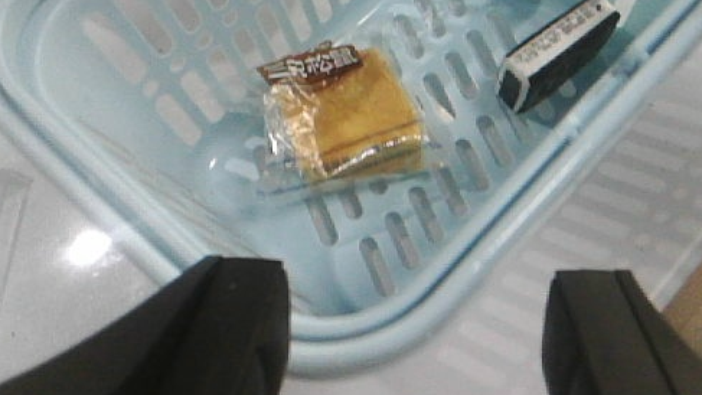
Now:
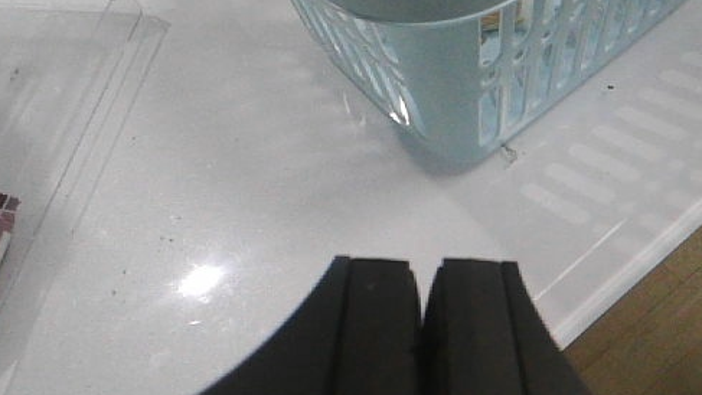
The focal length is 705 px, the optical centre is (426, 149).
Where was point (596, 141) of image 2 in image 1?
[506, 295]
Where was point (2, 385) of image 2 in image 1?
out of view
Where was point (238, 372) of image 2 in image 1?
on the gripper
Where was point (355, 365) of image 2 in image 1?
on the gripper
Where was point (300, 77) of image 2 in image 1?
hidden
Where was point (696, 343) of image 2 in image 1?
hidden
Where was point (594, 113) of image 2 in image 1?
[502, 261]
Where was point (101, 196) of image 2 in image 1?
out of view
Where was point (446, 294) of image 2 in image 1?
on the gripper
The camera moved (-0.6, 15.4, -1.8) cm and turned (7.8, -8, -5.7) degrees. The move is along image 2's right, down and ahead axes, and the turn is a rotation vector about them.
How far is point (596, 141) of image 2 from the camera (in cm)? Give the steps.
In image 1: (506, 295)
Lens distortion: small
Corrected for the turn = (506, 295) rotated by (-7.8, 8, 5.7) degrees = (592, 417)
Parallax in y = 417 - 141 = 276 px
Pixels from centre = 417 - 149 = 268 px
Depth = (focal length * move down - pixels from centre * move ahead) / parallax = (705 * 15.4 - 268 * (-1.8)) / 276 = (10857 - (-482.4)) / 276 = 11339.4 / 276 = 41.1 cm
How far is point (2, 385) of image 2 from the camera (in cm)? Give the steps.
In image 1: out of view, so can't triangulate
Estimated depth: about 38.0 cm
